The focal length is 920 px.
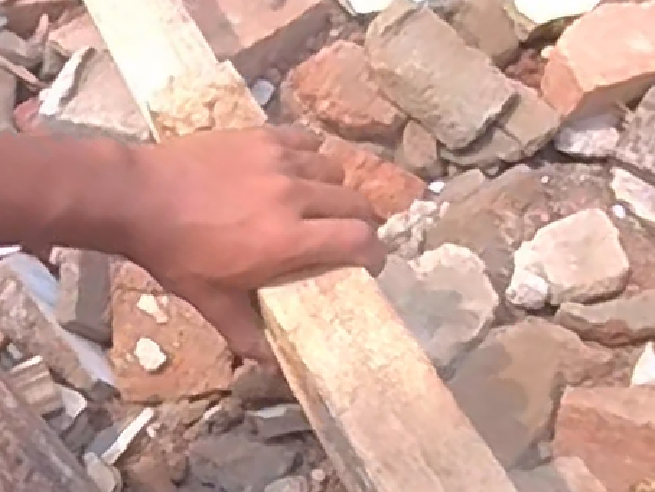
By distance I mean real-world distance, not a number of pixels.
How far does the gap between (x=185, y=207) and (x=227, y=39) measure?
1.097 feet

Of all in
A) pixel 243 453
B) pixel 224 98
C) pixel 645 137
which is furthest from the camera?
pixel 645 137

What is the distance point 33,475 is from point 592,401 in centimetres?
36.6

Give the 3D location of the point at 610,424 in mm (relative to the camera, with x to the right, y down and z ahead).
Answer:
(190, 120, 614)

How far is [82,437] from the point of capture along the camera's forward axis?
2.083ft

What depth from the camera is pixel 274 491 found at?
60.7 cm

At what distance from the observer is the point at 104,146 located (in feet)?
1.465

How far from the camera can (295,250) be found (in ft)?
1.468

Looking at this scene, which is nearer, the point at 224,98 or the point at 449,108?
the point at 224,98

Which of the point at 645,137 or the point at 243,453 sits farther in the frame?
the point at 645,137

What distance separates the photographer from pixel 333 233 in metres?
0.450

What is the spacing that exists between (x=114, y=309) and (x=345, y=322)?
0.270 meters

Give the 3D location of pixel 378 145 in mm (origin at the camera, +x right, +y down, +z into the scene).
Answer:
(42, -82, 759)

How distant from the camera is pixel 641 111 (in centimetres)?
71.0

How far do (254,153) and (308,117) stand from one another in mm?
306

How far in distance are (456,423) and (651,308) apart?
0.976 ft

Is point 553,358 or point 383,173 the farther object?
point 383,173

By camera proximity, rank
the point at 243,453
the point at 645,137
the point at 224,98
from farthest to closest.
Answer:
1. the point at 645,137
2. the point at 243,453
3. the point at 224,98

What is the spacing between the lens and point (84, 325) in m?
0.664

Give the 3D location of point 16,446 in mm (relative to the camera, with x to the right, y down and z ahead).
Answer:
(-189, 122, 550)

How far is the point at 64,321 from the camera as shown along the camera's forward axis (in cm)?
66.1

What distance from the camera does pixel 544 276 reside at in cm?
67.0

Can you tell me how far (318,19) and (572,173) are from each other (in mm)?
249
